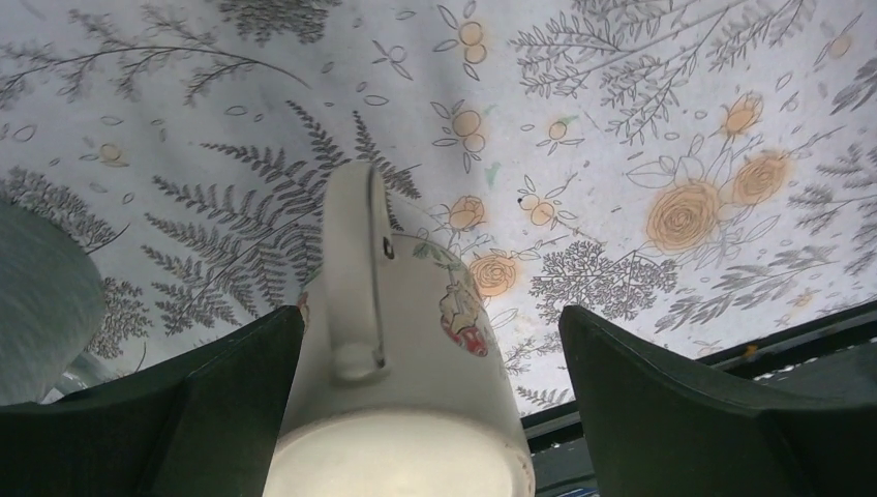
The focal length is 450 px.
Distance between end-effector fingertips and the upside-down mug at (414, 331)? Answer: Approx. 1 centimetre.
